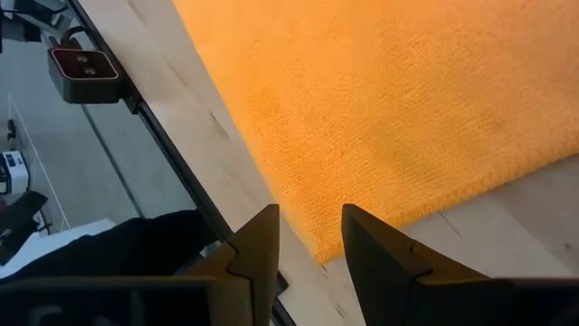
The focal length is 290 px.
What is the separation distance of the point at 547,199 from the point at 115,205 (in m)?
2.456

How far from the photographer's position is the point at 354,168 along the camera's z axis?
0.146 m

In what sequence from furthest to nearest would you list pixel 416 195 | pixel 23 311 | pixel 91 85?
pixel 91 85
pixel 416 195
pixel 23 311

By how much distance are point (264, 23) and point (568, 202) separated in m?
0.162

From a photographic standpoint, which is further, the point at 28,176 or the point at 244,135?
the point at 28,176

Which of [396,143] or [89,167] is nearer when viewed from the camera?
[396,143]

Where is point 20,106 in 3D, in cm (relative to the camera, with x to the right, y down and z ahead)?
(-302.3, -65.4, 328.3)

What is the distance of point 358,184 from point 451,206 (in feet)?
0.136

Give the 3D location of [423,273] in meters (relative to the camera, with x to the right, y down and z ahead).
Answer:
(0.028, 0.022, 0.060)

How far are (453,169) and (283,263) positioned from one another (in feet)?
0.392

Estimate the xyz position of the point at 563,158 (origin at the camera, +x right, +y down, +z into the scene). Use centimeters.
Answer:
(9.6, -0.2, 10.1)

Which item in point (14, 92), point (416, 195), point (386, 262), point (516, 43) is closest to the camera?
point (386, 262)

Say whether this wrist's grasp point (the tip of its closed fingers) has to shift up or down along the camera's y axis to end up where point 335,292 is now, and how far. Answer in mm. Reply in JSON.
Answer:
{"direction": "down", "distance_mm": 56}

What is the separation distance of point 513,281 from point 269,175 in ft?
0.466

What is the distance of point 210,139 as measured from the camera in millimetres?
219

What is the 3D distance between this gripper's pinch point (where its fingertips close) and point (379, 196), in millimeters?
45

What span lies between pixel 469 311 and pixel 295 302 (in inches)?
6.42

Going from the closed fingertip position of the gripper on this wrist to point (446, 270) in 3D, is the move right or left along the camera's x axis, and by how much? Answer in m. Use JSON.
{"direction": "right", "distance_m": 0.022}

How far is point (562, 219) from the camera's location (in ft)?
0.342

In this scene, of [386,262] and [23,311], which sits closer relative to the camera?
[23,311]

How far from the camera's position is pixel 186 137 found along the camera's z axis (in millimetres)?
237

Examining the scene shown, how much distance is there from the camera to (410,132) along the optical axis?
13.0cm

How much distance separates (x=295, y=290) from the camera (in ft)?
0.624

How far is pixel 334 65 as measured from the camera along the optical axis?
0.148 m

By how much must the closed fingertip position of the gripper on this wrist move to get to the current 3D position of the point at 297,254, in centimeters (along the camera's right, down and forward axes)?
(-0.5, 3.8, 7.5)

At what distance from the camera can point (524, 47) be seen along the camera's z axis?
0.338ft

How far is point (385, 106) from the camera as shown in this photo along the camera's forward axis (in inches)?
5.32
